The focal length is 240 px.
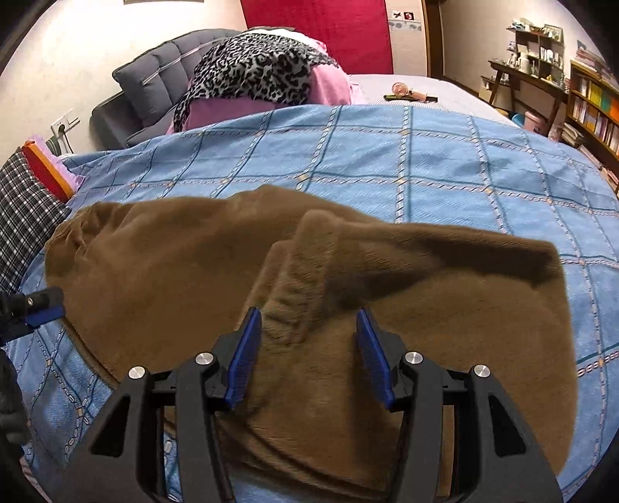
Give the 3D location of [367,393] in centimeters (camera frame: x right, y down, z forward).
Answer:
(3.3, 7.7, 11.3)

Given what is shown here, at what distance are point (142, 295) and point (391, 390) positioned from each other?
0.229 m

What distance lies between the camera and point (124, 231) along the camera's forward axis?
0.251 metres

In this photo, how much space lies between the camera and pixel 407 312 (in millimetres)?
135

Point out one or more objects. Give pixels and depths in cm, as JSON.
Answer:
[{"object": "pants", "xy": [425, 329], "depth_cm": 12.9}, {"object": "leopard-print cloth", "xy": [255, 73], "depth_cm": 64.6}]

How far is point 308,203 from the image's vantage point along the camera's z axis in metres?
0.217

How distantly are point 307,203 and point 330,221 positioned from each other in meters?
0.071

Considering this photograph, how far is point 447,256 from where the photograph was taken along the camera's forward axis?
0.141 m

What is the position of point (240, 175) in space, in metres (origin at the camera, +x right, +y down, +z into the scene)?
(-0.106, -0.126, 0.356)

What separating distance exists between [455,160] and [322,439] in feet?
1.211

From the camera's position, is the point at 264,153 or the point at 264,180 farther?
the point at 264,153

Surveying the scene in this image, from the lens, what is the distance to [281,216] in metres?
0.209

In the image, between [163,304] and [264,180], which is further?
[264,180]

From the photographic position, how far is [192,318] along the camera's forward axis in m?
0.173

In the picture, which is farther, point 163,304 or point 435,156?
point 435,156

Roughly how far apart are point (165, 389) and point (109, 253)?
0.924ft

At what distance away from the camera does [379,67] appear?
88.93 inches

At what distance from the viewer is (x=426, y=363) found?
0.071m
